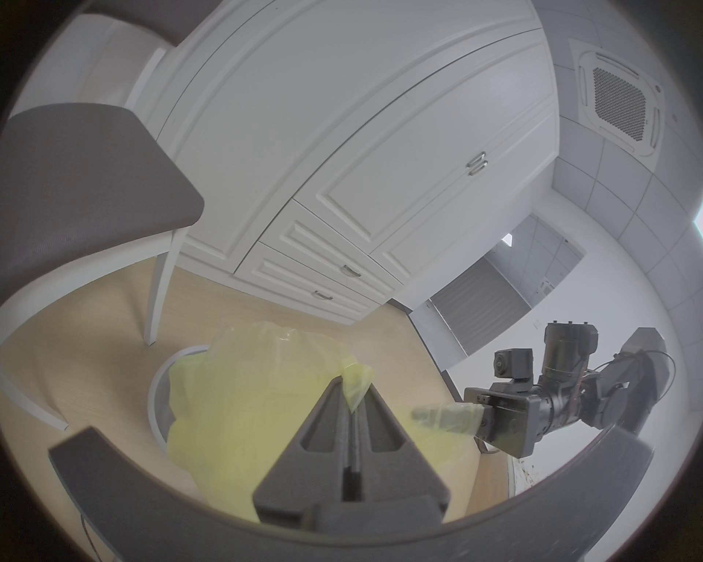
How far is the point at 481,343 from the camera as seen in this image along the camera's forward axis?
4723mm

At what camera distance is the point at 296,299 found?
0.862m

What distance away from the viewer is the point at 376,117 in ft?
1.356

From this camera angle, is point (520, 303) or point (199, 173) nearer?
point (199, 173)

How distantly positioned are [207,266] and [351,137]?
633mm

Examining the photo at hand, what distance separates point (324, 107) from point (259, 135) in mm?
174

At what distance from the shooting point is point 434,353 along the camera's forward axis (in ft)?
7.940

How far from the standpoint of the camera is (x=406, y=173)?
569 mm

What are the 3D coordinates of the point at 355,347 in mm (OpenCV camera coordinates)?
(22, 398, 1109)

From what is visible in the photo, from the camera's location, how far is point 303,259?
2.287ft

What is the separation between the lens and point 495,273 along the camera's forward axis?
17.950 feet

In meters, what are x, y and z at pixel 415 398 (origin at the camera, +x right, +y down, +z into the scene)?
(0.478, 0.870, 1.238)

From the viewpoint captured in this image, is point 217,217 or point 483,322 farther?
point 483,322

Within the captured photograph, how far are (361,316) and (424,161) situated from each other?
2.951ft

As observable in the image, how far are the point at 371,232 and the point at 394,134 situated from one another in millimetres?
352

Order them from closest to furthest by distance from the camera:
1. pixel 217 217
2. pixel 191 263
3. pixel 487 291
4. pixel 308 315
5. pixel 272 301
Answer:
pixel 217 217 < pixel 191 263 < pixel 272 301 < pixel 308 315 < pixel 487 291

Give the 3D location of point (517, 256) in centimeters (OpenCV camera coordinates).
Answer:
(436.0, -67.1, 398.8)

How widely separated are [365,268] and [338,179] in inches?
16.56

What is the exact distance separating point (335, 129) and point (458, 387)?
8.436ft

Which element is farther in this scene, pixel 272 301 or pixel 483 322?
pixel 483 322

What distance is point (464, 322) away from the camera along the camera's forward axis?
5502 mm

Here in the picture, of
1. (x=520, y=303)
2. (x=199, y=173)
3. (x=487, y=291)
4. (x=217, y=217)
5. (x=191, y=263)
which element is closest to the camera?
(x=199, y=173)

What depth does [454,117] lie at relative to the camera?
0.449m
